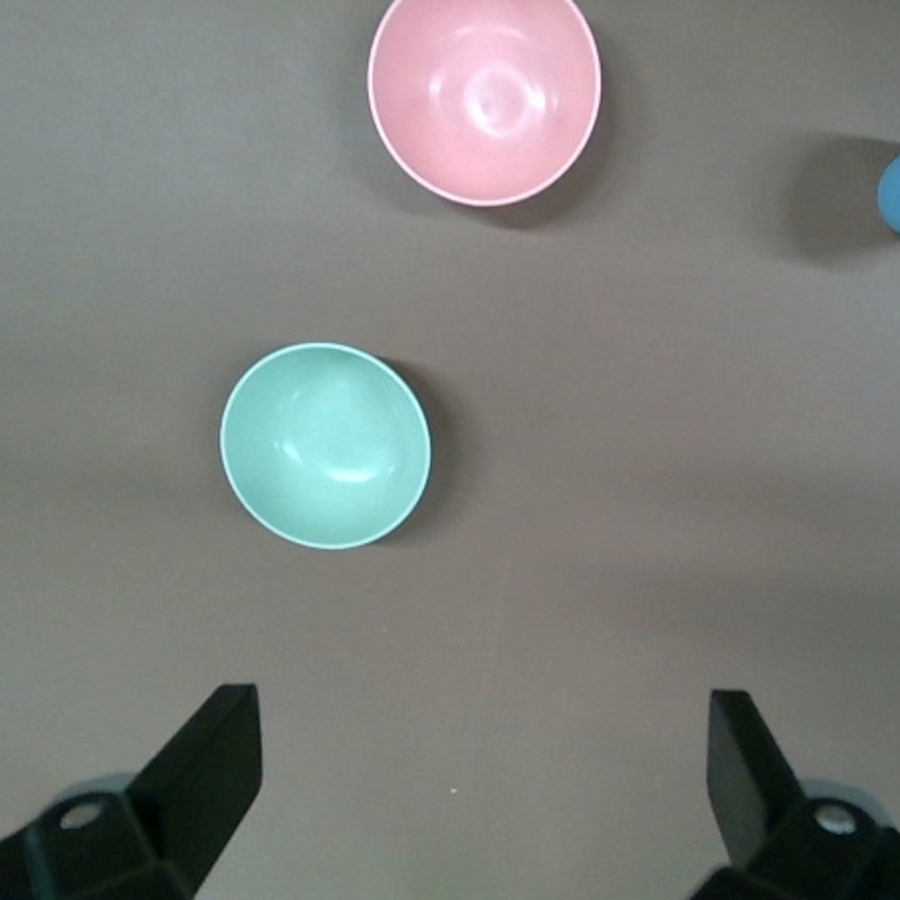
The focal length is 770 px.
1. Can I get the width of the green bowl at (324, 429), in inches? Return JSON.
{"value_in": 5.2}
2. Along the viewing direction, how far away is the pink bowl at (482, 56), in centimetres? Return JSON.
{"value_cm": 47.3}
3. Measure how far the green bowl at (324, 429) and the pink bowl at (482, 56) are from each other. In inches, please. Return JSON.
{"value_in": 10.4}
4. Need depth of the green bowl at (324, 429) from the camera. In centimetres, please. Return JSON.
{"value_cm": 53.3}
